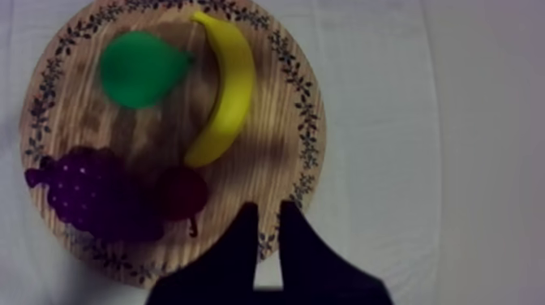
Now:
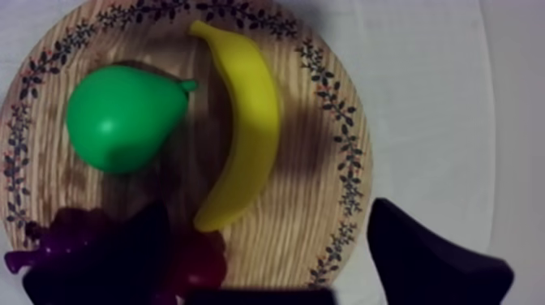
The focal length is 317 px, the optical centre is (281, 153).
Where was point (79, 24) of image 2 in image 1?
[110, 5]
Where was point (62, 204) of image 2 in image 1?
[76, 142]
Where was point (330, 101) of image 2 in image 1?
[292, 77]
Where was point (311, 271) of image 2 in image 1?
[277, 214]
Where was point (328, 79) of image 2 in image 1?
[291, 61]
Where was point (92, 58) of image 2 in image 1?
[117, 30]
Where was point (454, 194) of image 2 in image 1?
[401, 166]
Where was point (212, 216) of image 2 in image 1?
[199, 151]
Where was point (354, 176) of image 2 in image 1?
[311, 136]
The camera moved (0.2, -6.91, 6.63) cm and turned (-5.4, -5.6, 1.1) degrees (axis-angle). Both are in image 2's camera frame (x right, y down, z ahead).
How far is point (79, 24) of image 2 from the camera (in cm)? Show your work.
In image 1: (110, 5)
Lens distortion: too large to triangulate
Estimated depth ≈ 17.8 cm
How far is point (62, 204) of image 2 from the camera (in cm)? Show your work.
In image 1: (76, 142)
Lens distortion: too large to triangulate
Estimated depth ≈ 19.4 cm
